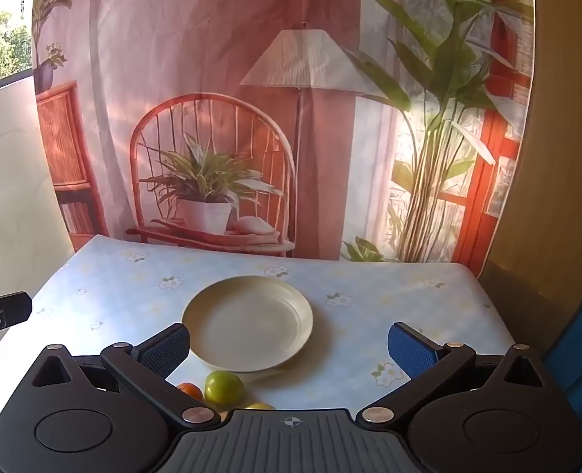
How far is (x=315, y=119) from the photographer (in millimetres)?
577

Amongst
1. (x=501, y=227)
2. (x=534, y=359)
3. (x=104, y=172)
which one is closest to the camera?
(x=534, y=359)

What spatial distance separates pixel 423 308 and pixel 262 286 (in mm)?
284

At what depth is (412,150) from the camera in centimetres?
58.8

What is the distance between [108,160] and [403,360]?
31.10 inches

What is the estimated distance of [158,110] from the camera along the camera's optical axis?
0.589 metres

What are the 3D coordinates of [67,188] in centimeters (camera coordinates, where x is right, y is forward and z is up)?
(-64.8, 71.0, 14.9)

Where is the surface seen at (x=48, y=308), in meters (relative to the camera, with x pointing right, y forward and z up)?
(-0.475, 0.448, -0.134)

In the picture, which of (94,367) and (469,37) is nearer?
(94,367)

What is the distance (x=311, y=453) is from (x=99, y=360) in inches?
2.77

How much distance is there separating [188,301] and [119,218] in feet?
1.392

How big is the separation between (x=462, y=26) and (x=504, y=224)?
46.9 cm

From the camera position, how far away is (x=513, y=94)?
472 millimetres

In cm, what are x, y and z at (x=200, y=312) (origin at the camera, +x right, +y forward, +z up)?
(-14.3, 46.2, -12.0)

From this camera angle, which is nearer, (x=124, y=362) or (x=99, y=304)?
(x=124, y=362)

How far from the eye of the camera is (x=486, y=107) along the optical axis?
0.508m

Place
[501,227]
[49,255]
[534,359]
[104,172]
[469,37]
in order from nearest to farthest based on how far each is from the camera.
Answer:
[534,359] → [469,37] → [501,227] → [104,172] → [49,255]

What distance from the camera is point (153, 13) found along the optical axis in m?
0.470

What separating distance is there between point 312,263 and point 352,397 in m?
0.306

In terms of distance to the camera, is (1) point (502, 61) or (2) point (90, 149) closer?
(1) point (502, 61)

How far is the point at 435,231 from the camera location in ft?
2.194

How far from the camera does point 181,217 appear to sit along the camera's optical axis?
73.3 cm

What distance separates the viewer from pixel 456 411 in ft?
0.167
